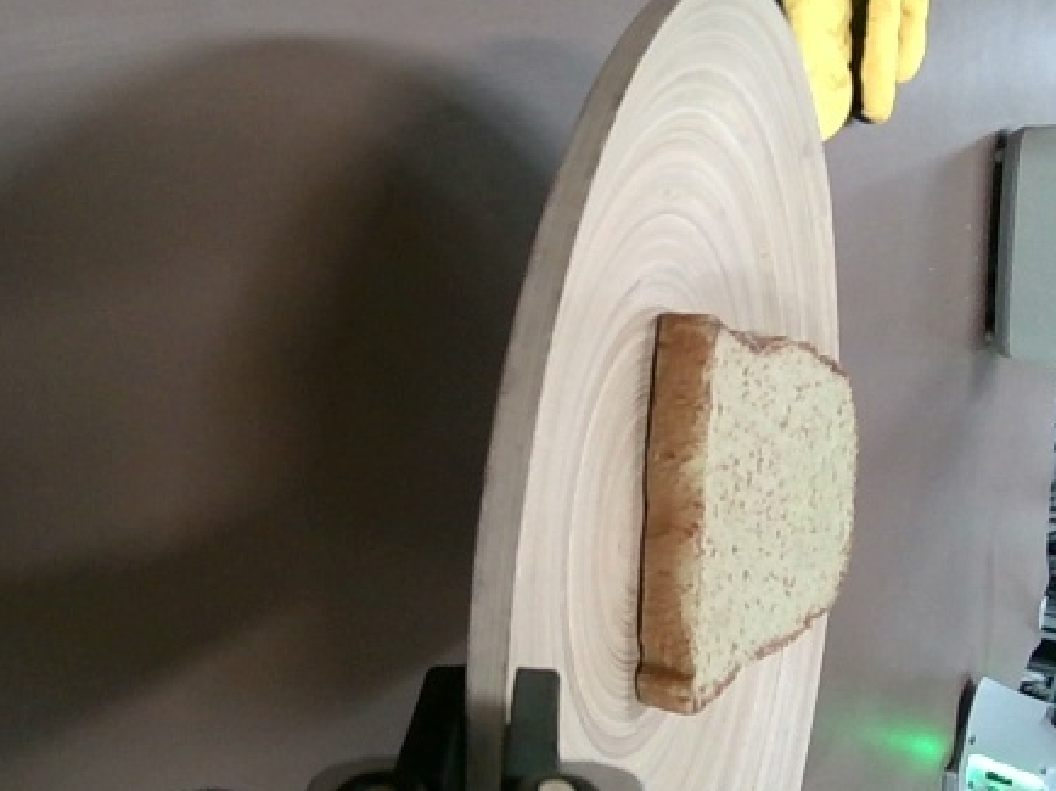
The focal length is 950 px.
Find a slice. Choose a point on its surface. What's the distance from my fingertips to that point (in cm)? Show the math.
Where the fingertips would meet: at (488, 761), depth ≈ 16.4 cm
Slice: at (753, 436), depth ≈ 28.2 cm
Forward = object depth - fingertip depth = 28.2 - 16.4 = 11.8 cm
Right of the fingertips ≈ 7.2 cm
Down from the fingertips ≈ -5.3 cm
Total distance = sqrt(forward^2 + right^2 + down^2) = sqrt(11.8^2 + 7.2^2 + (-5.3)^2) = 14.8 cm
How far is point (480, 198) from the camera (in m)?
0.298
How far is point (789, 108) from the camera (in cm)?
29.6
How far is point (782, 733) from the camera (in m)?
0.351
